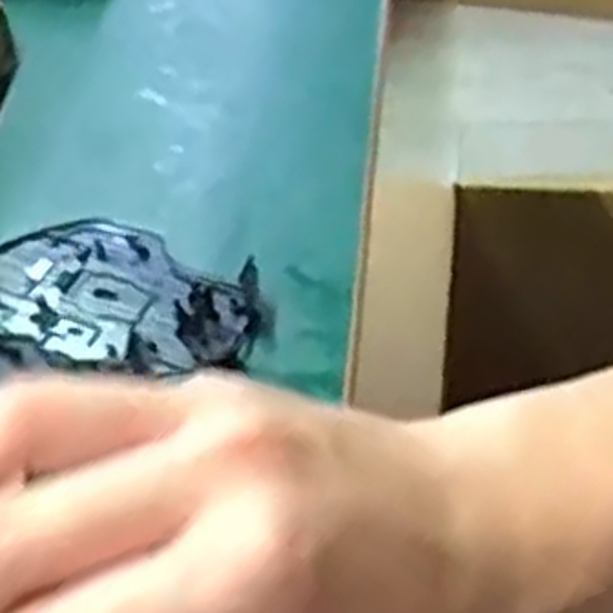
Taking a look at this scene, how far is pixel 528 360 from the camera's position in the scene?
3.504 ft

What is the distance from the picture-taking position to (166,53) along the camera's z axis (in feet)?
2.003

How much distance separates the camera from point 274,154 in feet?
1.836

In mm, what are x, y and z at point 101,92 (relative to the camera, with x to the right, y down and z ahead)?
(-100, -105, 593)

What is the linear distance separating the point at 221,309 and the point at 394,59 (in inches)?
55.58

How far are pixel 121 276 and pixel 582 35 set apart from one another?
1.517 meters

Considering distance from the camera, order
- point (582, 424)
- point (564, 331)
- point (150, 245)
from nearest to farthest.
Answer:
point (582, 424), point (150, 245), point (564, 331)

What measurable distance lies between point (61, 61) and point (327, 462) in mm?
404

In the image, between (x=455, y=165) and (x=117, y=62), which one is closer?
(x=117, y=62)

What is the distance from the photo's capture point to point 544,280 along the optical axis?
105.1 cm

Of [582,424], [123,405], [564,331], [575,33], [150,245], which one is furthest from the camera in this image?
[575,33]

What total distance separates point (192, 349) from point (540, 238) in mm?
622

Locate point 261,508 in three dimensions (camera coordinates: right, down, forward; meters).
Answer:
(-0.009, 0.039, 0.239)

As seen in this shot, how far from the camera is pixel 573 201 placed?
3.350 ft

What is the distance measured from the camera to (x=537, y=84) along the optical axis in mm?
1856

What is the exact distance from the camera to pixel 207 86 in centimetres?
58.8

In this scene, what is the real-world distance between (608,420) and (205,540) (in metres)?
0.128

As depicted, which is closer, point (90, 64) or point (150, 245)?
point (150, 245)

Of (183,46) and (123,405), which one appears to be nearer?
(123,405)

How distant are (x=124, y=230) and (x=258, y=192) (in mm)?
68

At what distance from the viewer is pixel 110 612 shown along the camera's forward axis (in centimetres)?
23.0

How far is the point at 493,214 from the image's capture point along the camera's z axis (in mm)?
1024

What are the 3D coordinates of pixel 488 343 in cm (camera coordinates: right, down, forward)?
(16.0, 3.3, 106.8)
